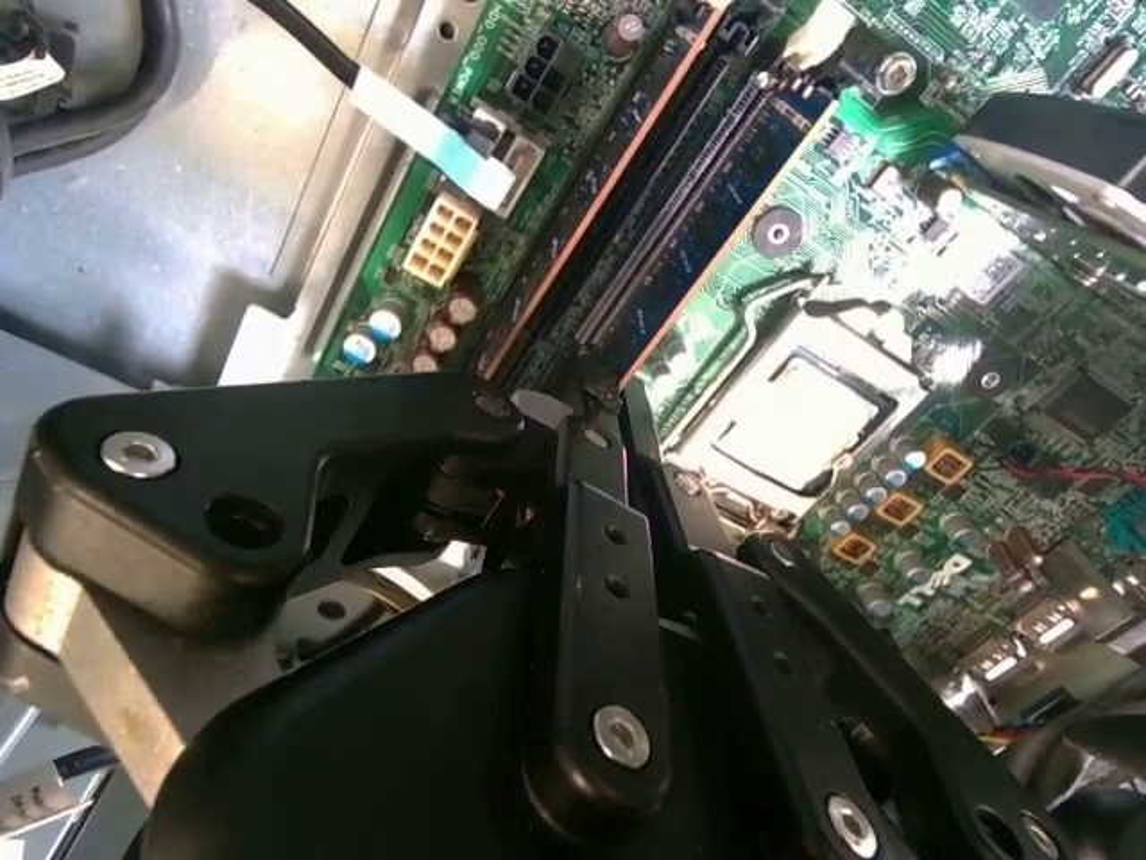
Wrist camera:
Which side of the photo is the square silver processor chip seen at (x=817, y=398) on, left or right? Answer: Right.
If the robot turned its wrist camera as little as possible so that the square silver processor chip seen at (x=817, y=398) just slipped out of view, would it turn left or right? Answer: Left.
